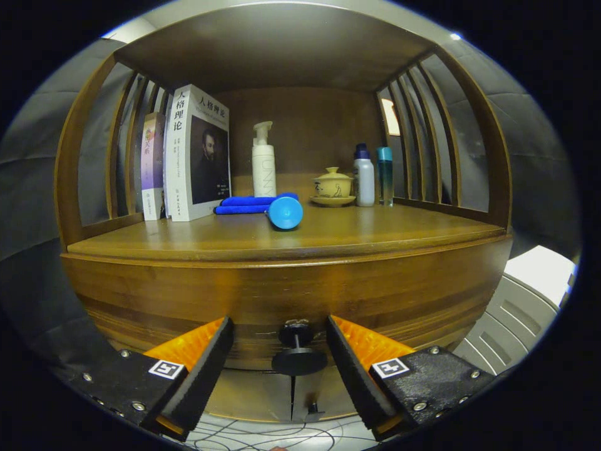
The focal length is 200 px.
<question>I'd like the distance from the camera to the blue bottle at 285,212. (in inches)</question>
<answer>7.8in</answer>
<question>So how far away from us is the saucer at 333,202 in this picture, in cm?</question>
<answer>37.0cm</answer>
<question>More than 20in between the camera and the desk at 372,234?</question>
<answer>no</answer>
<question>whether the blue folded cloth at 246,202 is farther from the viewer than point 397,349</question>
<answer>yes</answer>
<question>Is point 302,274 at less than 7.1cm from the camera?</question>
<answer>no</answer>
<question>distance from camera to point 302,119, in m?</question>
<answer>0.447m</answer>
